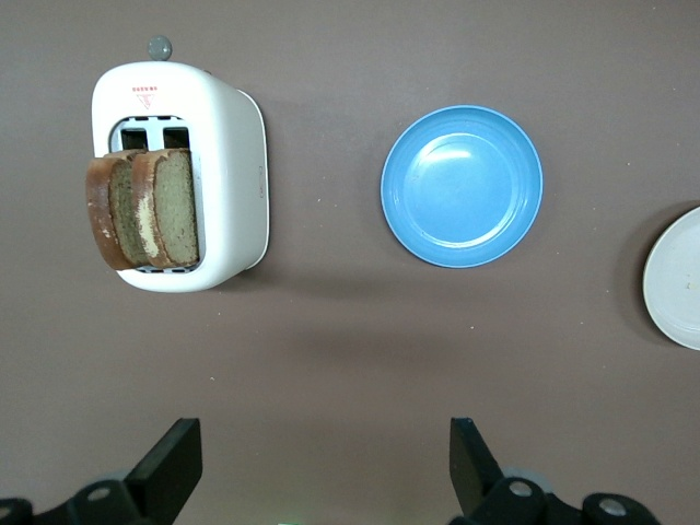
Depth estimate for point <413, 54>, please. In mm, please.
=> 518mm.
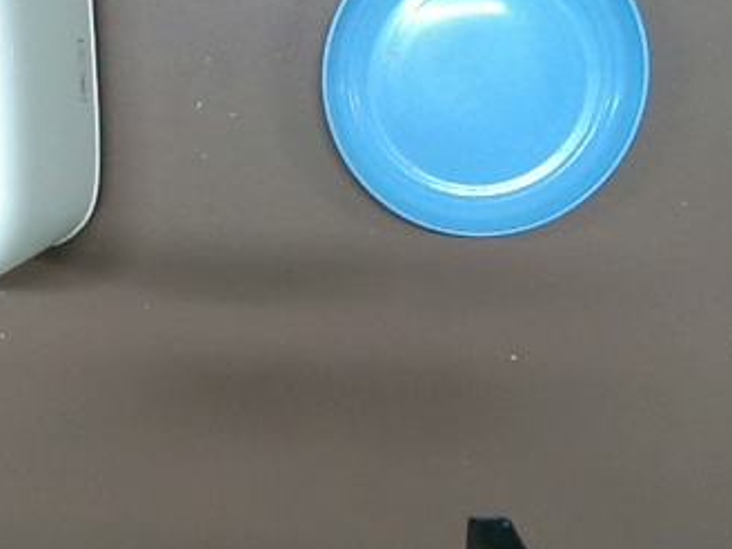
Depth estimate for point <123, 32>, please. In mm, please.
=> 539mm.
